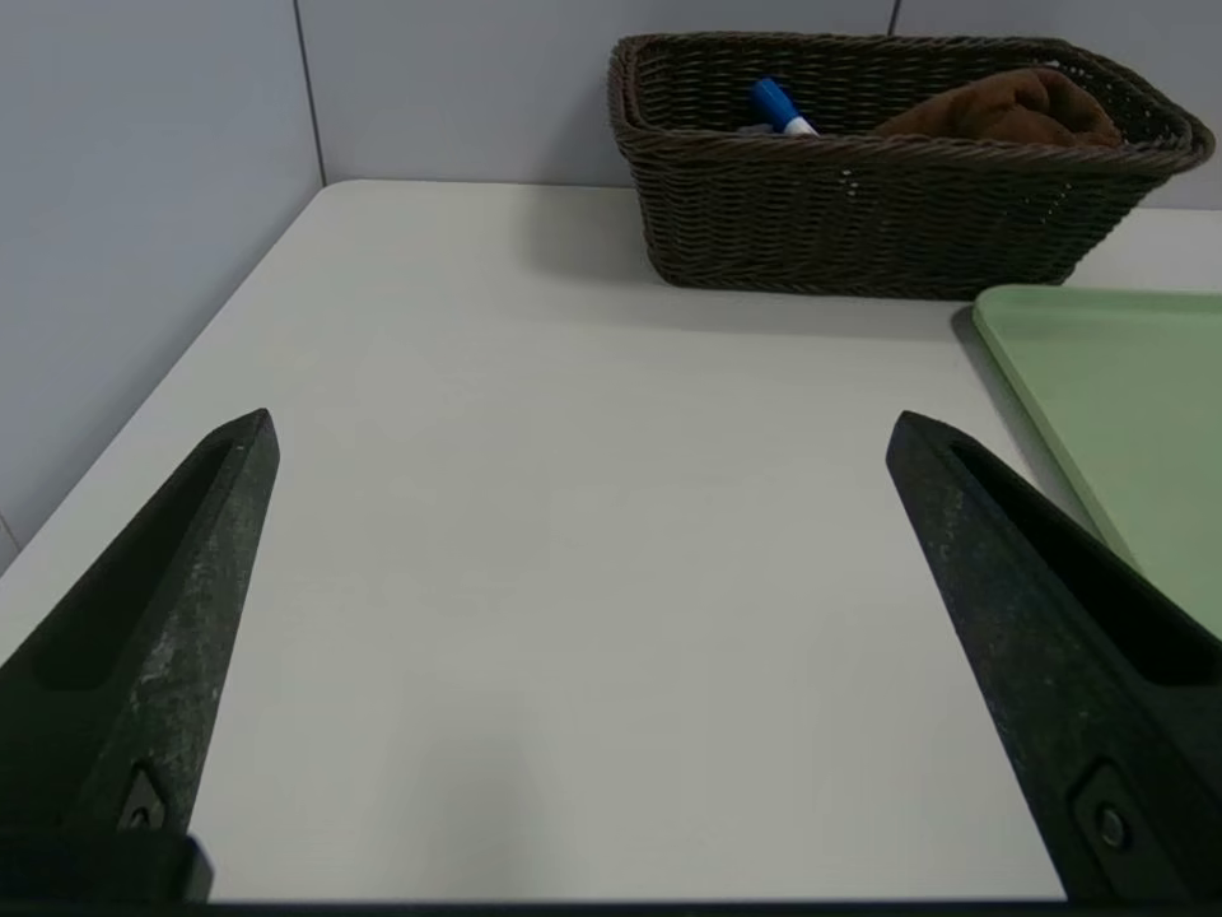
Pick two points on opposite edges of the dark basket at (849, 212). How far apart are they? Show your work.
Real size ~ 26.8 cm
Edges: (627, 161), (1178, 172)
Size in pixels = sqrt((1178 - 627)**2 + (172 - 161)**2) = 551 px
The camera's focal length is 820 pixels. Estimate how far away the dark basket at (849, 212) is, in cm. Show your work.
Distance from the camera = focal length * real size / size in pixels = 820 * 26.8 / 551 = 39.9 cm
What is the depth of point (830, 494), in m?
0.338
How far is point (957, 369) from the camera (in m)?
0.403
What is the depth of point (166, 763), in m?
0.080
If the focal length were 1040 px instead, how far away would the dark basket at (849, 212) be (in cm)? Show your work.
Distance from the camera = focal length * real size / size in pixels = 1040 * 26.8 / 551 = 50.6 cm
